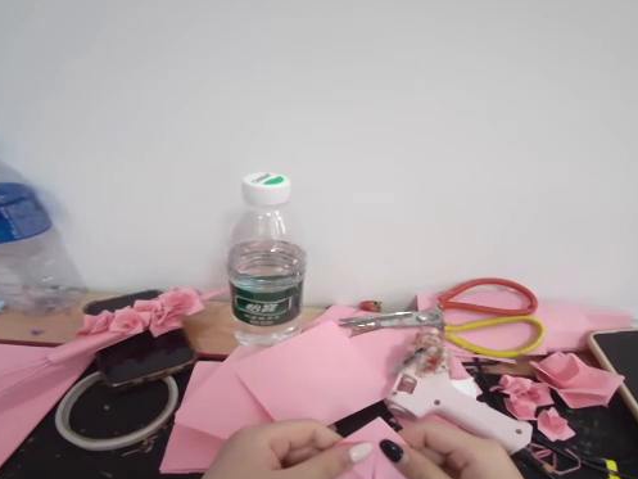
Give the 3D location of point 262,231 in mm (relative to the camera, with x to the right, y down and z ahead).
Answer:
(-40, -7, 302)

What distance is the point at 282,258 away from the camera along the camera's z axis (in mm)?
325

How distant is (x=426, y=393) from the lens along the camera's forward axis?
1.041 feet

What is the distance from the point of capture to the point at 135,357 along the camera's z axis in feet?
1.313

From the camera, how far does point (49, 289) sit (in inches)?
18.43

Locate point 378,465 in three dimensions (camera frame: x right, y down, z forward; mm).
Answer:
(37, 187, 240)

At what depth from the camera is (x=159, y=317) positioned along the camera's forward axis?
0.378 m

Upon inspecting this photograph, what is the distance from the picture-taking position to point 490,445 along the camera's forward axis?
0.226 metres

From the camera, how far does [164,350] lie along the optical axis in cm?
39.0

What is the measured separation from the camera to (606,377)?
32.9 centimetres

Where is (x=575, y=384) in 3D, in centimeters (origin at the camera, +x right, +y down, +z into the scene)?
(22.8, 17.2, 33.2)

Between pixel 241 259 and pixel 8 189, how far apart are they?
20.7 centimetres

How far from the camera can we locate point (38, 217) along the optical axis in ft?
1.233
